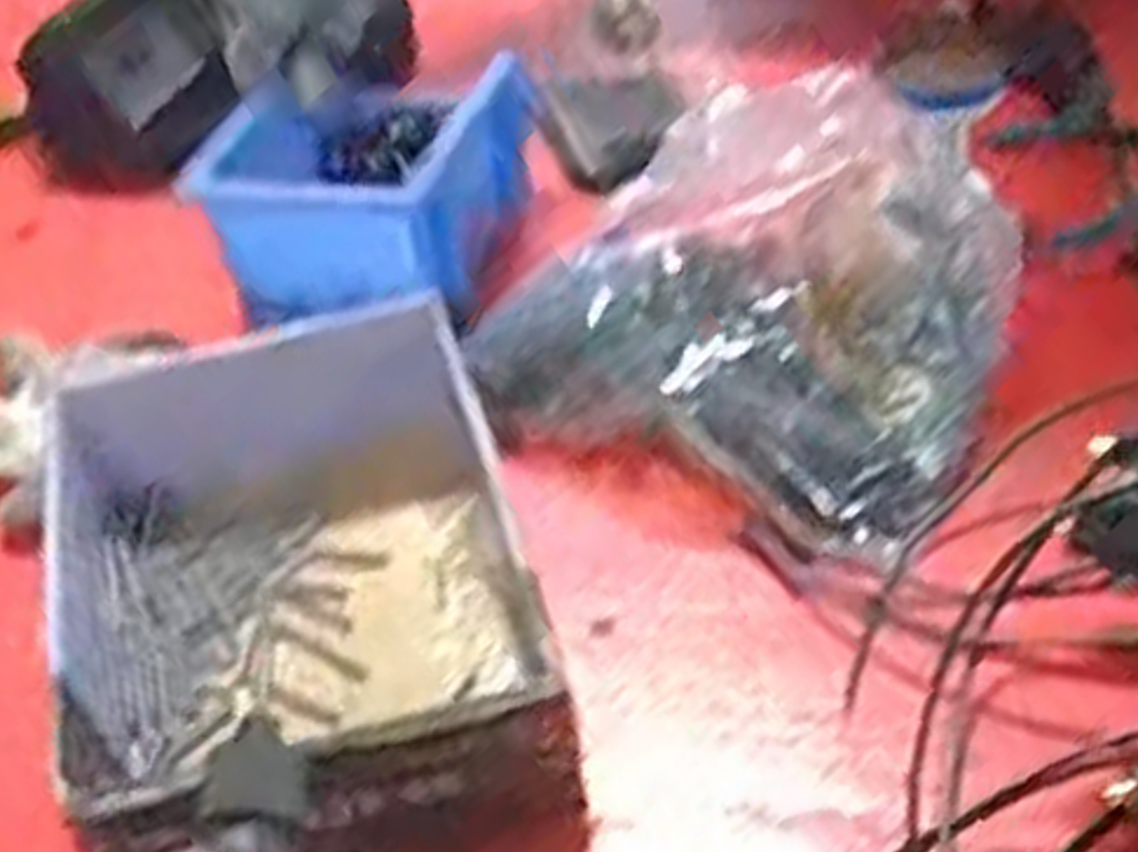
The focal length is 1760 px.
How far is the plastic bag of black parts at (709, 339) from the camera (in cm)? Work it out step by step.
Endpoints: (474, 321), (941, 500)
True span ≈ 21.8 cm
Span in pixels = √((941 - 474)² + (500 - 321)²) = 500 px
Depth = focal length · true span / span in pixels = 1760 · 21.8 / 500 = 76.7 cm
